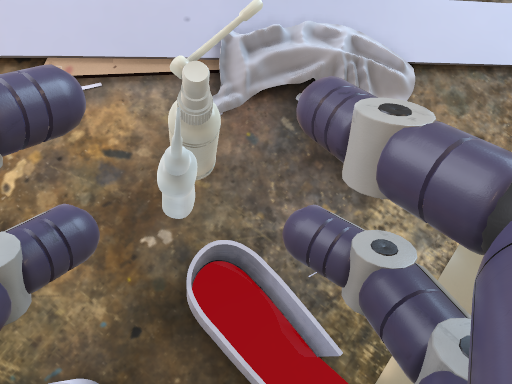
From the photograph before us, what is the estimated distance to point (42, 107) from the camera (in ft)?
0.52

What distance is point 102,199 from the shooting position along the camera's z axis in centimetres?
39.4

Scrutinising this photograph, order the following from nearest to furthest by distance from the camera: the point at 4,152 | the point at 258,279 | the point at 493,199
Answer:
the point at 493,199 → the point at 4,152 → the point at 258,279

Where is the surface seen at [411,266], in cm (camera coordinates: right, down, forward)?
(5.8, 2.8, 18.3)

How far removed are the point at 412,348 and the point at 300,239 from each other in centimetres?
6.6

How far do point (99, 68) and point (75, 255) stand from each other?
0.28 meters

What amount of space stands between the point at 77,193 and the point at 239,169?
0.13 metres

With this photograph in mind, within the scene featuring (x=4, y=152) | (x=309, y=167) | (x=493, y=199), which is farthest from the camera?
(x=309, y=167)

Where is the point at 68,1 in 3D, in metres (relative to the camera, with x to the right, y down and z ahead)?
(-0.170, -0.172, 0.440)

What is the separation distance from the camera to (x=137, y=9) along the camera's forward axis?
17.58 inches

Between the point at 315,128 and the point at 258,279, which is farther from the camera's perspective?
the point at 258,279

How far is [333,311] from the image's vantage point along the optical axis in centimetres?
38.9

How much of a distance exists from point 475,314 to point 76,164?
1.195 ft

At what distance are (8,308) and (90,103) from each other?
284 mm

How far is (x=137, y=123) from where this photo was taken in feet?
1.38

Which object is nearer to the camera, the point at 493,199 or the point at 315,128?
the point at 493,199

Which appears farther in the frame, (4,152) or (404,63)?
(404,63)

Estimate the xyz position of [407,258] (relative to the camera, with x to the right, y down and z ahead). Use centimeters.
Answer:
(5.8, 2.5, 18.6)

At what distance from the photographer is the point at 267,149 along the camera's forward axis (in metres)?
0.43

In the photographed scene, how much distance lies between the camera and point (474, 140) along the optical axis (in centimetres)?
13.6

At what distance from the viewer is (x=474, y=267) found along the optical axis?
1237mm

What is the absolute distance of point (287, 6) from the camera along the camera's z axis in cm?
47.0

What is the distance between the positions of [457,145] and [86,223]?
0.14 m
